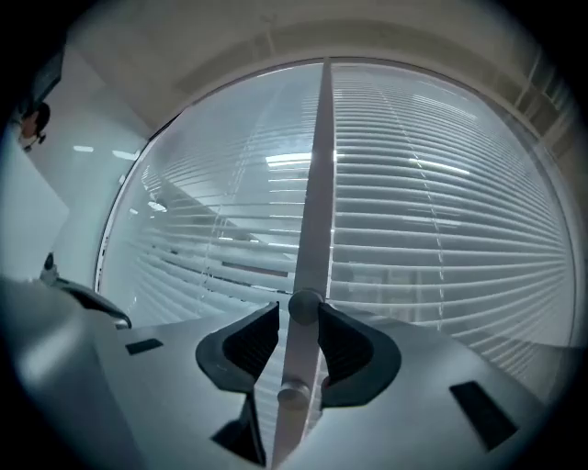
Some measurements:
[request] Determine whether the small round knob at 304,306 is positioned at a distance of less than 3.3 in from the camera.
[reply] no
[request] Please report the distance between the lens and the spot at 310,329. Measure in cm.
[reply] about 11.0 cm
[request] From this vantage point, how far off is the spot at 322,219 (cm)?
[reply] about 14.7 cm
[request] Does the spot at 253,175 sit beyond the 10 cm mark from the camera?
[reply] yes
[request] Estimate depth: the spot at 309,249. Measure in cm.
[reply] about 13.8 cm
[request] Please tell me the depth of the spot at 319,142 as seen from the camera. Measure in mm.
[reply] about 177 mm
